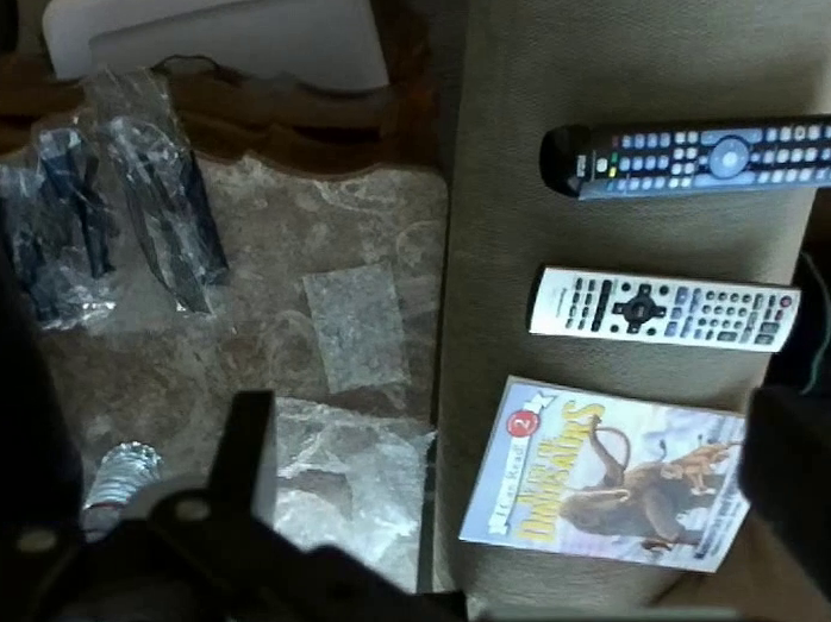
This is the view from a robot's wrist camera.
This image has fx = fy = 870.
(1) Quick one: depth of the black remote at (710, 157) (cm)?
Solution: Maybe 56.1 centimeters.
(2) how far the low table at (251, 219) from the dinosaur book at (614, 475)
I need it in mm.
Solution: Estimated: 370 millimeters.
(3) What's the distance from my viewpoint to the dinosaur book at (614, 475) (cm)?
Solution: Depth: 69.1 centimeters.
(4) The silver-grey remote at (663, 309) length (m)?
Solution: That's around 0.193 meters.
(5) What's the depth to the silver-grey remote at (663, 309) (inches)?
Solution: 24.2 inches.
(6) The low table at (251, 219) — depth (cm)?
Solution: Somewhere near 76.4 centimeters.
